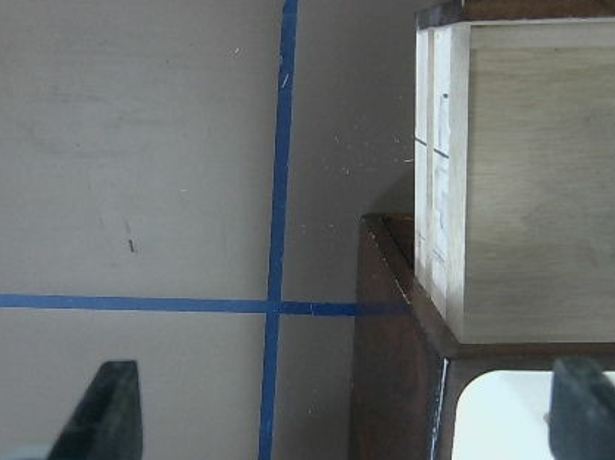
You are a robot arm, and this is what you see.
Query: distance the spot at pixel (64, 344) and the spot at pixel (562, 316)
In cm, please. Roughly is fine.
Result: 34 centimeters.
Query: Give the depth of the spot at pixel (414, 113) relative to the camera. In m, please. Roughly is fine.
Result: 0.47 meters.
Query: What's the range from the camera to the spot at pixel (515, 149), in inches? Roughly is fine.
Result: 14 inches.
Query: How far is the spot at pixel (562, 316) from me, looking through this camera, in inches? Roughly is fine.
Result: 15 inches.
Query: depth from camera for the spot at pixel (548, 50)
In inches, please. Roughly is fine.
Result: 13 inches.
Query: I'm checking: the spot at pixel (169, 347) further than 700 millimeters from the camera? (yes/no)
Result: No.
